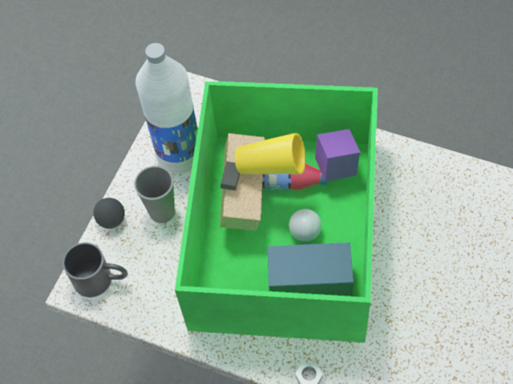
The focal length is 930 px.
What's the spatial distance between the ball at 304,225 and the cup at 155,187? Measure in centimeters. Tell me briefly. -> Somewhere around 28cm.
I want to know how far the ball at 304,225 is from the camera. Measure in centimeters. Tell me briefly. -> Close to 161cm.
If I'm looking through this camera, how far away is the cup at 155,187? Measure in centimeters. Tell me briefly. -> The camera is 168cm from the cup at 155,187.
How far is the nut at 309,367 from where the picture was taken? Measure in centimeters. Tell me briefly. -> Somewhere near 153cm.
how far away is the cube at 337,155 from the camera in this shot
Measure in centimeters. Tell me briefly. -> Looks like 162cm.
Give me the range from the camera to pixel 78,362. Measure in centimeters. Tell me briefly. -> 221cm or so.
